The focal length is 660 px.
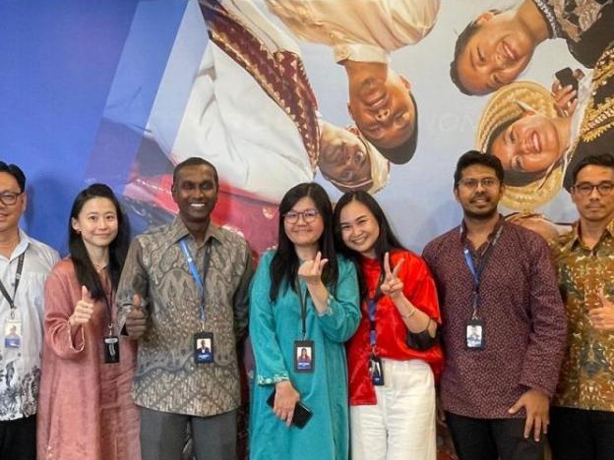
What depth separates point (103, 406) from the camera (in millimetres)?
2715

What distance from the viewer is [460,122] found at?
3.26 meters

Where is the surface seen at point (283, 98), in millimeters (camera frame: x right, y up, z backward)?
(-118, 627, -3224)

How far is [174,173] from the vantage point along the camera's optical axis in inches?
115

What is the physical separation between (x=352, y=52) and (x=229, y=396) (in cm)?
173

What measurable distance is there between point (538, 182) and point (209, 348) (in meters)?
1.78

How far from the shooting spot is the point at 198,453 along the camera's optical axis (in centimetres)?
269

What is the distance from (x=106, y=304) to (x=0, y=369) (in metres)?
0.49

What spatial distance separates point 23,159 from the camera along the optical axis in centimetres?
314

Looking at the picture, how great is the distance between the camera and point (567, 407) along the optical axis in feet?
9.21

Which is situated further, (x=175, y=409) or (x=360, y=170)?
(x=360, y=170)

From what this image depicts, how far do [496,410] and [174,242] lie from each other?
148cm

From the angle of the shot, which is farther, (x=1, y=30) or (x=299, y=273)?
(x=1, y=30)

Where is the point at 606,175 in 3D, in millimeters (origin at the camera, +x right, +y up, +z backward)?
(1229, 218, -2801)

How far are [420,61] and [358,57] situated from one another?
30cm

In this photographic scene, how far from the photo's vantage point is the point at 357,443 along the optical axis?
270 centimetres

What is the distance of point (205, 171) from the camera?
274 cm

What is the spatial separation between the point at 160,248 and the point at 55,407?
789 mm

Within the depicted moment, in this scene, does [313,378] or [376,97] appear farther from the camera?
[376,97]

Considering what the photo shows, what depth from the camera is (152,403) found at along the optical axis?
2.62 meters

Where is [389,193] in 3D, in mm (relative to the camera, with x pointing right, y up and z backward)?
(392, 172, -3229)
